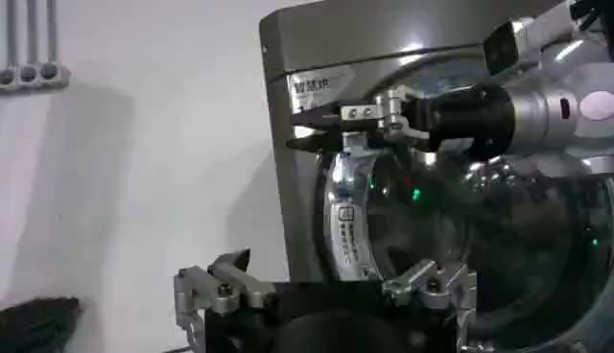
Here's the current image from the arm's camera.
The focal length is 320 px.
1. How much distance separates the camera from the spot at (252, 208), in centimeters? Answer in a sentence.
The camera is separated from the spot at (252, 208) by 120.3 cm.
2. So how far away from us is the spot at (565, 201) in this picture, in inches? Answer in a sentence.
The spot at (565, 201) appears at a camera distance of 22.0 in.
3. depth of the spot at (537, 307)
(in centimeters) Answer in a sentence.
Looking through the camera, the spot at (537, 307) is about 54.4 cm away.
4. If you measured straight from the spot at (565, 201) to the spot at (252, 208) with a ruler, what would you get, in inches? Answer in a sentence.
The direct distance between the spot at (565, 201) and the spot at (252, 208) works out to 36.6 in.
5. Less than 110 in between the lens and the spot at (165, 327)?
Yes.
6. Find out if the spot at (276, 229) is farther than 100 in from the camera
No.
